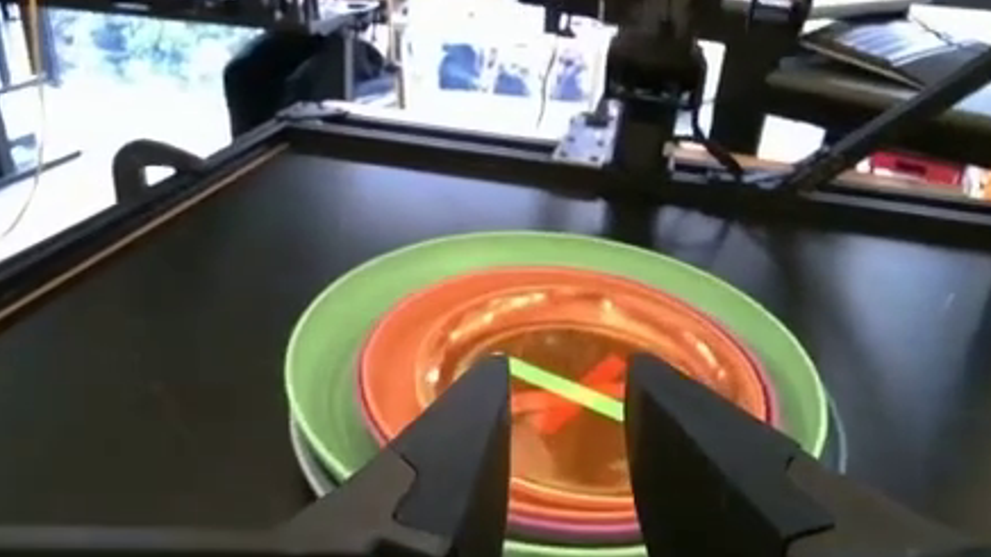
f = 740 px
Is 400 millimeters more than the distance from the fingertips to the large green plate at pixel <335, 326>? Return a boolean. True
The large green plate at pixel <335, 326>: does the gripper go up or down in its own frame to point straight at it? Down
